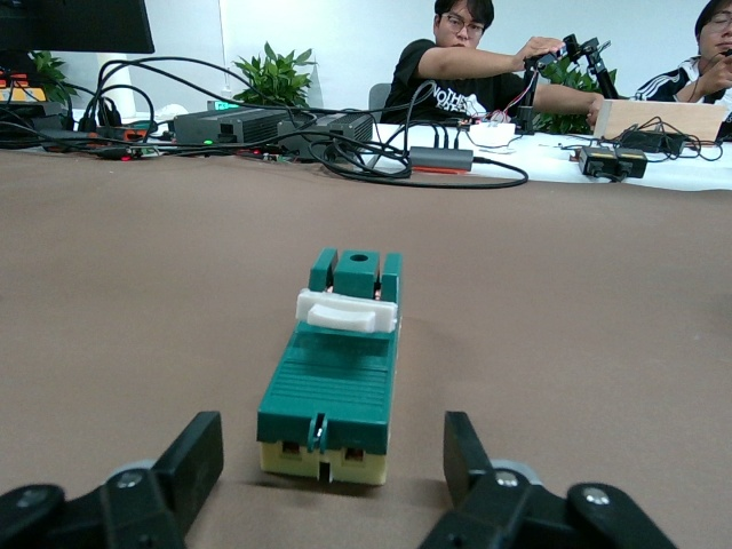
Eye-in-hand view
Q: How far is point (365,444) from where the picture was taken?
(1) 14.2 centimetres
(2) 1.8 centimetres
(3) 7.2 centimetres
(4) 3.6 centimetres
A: 1
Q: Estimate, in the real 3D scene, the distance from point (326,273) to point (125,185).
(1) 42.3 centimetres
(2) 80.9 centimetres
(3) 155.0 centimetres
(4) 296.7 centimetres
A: 1
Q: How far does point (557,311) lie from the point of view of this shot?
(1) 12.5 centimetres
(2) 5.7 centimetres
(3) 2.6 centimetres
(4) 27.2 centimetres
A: 4
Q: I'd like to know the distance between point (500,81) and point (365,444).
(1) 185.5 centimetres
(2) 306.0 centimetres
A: 1
